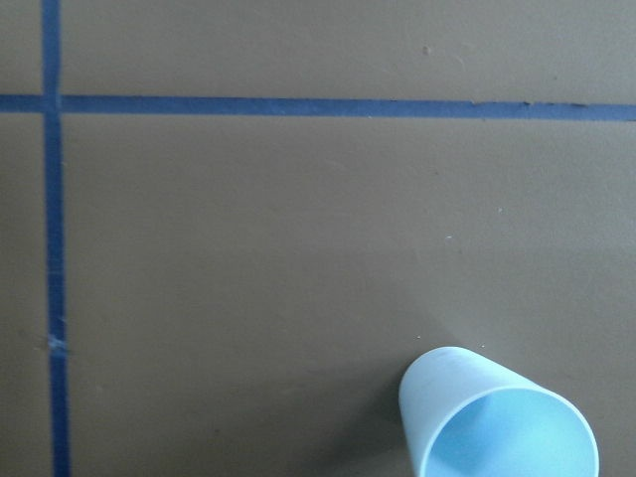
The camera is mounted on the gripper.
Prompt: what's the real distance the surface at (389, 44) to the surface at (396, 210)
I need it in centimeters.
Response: approx 9.3cm

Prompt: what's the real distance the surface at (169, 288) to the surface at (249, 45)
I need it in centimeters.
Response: approx 14.3cm

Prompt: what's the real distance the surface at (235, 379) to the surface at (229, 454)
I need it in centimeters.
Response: approx 4.5cm

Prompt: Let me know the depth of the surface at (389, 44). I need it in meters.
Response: It's 0.260m away.

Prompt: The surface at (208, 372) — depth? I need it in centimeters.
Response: About 26.6cm.

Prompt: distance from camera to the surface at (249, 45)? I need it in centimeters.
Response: Close to 25.5cm.

